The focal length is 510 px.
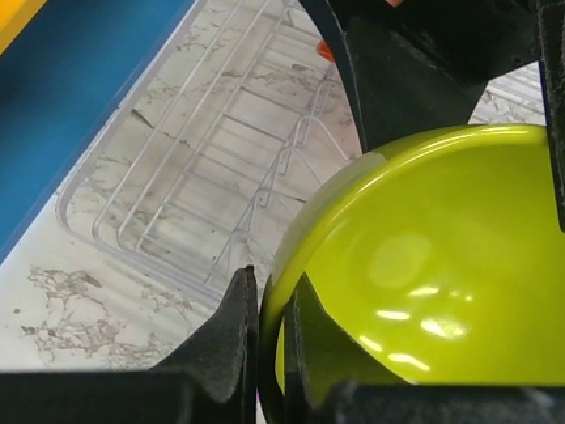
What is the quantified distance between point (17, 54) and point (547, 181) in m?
0.47

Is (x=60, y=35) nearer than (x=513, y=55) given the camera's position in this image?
No

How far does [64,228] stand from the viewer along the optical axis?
0.41 meters

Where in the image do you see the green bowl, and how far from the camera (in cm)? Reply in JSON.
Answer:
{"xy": [483, 280], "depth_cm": 17.0}

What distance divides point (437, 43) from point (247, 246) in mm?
237

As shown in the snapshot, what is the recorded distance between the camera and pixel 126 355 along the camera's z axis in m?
0.38

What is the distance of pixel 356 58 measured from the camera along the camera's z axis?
0.19 metres

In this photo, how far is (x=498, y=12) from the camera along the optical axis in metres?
0.18

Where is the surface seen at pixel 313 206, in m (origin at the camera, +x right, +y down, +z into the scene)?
(0.007, -0.001, 0.125)

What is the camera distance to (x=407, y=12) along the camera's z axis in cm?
19.9

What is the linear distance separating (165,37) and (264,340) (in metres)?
0.43

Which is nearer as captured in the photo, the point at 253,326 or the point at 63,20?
the point at 253,326

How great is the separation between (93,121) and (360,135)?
0.31 m

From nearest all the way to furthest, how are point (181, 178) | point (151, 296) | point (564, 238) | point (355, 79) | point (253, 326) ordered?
point (253, 326)
point (564, 238)
point (355, 79)
point (151, 296)
point (181, 178)

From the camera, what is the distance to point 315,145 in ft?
1.41

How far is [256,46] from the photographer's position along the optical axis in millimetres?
465

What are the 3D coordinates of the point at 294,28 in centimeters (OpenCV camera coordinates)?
(1.1, -16.8, 47.0)

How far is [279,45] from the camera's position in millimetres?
465
